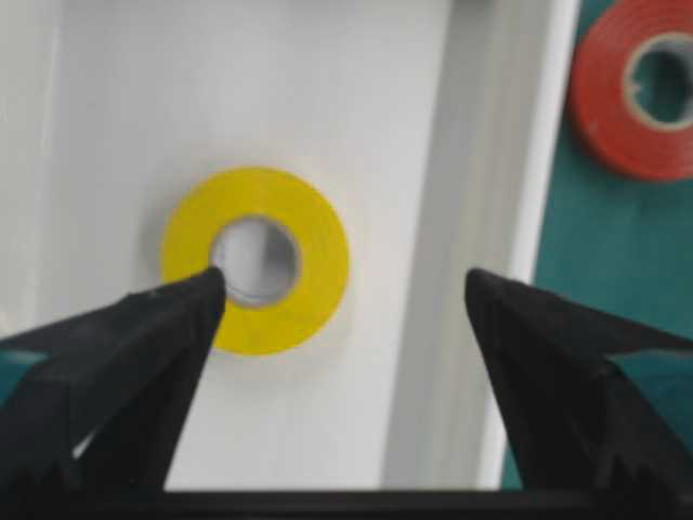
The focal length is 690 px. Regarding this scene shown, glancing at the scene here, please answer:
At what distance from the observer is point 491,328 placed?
144mm

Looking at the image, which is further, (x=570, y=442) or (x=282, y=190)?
(x=282, y=190)

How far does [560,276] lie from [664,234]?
0.153 feet

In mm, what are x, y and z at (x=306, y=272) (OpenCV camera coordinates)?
(-12, 7, 270)

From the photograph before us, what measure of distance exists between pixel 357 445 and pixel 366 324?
5.3cm

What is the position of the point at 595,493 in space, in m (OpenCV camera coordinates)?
(0.035, 0.032, 0.092)

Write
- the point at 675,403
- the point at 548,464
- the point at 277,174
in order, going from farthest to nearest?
the point at 277,174, the point at 548,464, the point at 675,403

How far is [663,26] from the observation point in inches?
10.45

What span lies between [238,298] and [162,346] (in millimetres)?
144

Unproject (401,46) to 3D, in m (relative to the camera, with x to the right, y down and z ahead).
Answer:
(0.027, -0.086, 0.285)

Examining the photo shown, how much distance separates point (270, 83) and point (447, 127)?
0.076 metres

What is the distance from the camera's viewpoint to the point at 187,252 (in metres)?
0.270

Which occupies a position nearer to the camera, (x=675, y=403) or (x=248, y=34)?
(x=675, y=403)

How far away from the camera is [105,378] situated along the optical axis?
0.344 feet

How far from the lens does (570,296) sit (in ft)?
0.957

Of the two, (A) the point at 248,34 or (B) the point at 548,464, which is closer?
(B) the point at 548,464

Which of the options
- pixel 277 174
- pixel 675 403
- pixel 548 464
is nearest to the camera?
pixel 675 403

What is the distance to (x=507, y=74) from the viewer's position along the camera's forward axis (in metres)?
0.271

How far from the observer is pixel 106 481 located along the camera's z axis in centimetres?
12.4

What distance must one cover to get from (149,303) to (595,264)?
21.5 cm

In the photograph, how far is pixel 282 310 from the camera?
0.271m

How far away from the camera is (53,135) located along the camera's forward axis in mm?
290

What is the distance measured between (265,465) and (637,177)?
0.196 meters
